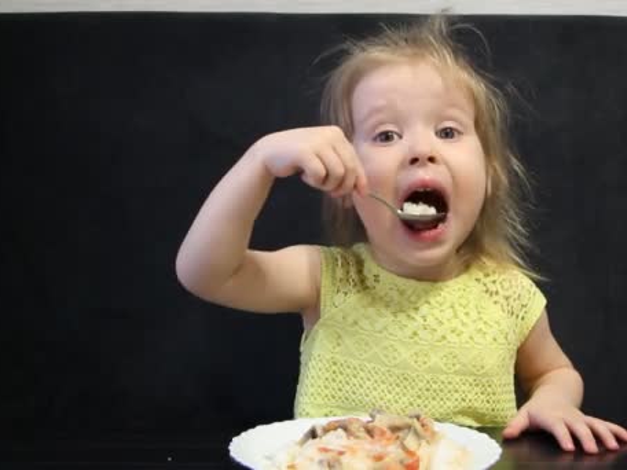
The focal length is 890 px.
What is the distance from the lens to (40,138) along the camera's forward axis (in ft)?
3.74

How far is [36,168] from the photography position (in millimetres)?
1138

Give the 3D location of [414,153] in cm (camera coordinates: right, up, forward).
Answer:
(10, 8, 90)

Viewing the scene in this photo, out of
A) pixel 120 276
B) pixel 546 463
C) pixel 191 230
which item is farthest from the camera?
pixel 120 276

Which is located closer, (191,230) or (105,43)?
(191,230)

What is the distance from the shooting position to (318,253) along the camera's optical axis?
3.23 feet

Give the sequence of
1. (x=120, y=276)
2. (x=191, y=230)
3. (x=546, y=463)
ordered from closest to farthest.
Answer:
(x=546, y=463), (x=191, y=230), (x=120, y=276)

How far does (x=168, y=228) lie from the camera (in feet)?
3.78

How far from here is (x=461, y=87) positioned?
0.98m

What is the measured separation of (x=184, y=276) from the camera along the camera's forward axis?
85 centimetres

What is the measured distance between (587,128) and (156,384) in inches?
26.1

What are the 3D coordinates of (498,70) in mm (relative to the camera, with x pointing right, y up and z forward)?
(247, 219, 1191)

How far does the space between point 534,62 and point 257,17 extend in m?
0.37

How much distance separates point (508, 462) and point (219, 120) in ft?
2.09

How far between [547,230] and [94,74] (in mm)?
629

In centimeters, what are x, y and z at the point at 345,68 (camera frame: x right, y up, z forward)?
(4, 19, 102)

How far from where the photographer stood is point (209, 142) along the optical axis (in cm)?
116

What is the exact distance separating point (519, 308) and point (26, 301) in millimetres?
609

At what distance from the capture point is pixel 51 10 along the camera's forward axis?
1287 mm

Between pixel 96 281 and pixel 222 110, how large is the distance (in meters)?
0.27

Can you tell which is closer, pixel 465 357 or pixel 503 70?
pixel 465 357

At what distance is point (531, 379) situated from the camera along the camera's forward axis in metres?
1.05

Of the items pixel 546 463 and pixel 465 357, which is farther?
pixel 465 357
